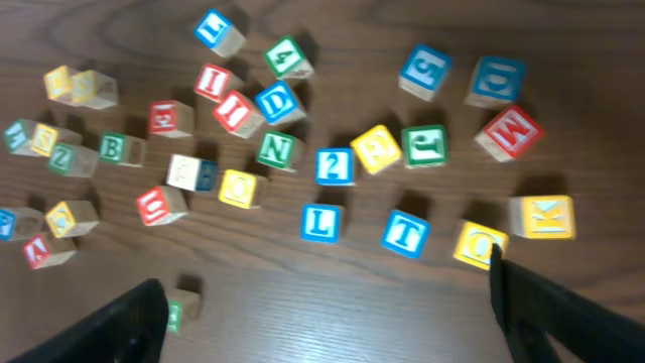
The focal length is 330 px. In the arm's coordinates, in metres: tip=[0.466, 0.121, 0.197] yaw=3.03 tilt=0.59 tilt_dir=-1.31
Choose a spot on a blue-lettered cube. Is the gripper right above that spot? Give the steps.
Blue-lettered cube: at (406, 233)
Going straight down, the gripper lands at: (375, 245)
Gap right in the image ~ 0.027 m
Gap up in the image ~ 0.012 m
Image right, in the arm's axes = (cos(yaw), sin(yaw)) = (cos(3.03), sin(3.03)) = (-0.994, 0.111)
Image up, in the arm's axes = (-sin(yaw), cos(yaw)) = (-0.111, -0.994)
Move = gap right * image right + gap up * image up = 0.027 * (-0.994, 0.111) + 0.012 * (-0.111, -0.994) = (-0.028, -0.009) m
Goal = tip + move = (0.466, 0.121) + (-0.028, -0.009) = (0.438, 0.112) m
Length of the move = sqrt((-0.028)**2 + (-0.009)**2) = 0.029 m
Lined up (within 0.02 m)? 0.029 >= 0.02, so no
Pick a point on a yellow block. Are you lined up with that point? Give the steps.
Yellow block: at (375, 146)
Going straight down, the gripper lands at: (375, 245)
Gap right in the image ~ 0.004 m
Gap up in the image ~ 0.082 m
Image right, in the arm's axes = (cos(yaw), sin(yaw)) = (cos(3.03), sin(3.03)) = (-0.994, 0.111)
Image up, in the arm's axes = (-sin(yaw), cos(yaw)) = (-0.111, -0.994)
Move = gap right * image right + gap up * image up = 0.004 * (-0.994, 0.111) + 0.082 * (-0.111, -0.994) = (-0.013, -0.081) m
Goal = tip + move = (0.466, 0.121) + (-0.013, -0.081) = (0.453, 0.040) m
Length of the move = sqrt((-0.013)**2 + (-0.081)**2) = 0.082 m
Lined up (within 0.02 m)? 0.082 >= 0.02, so no
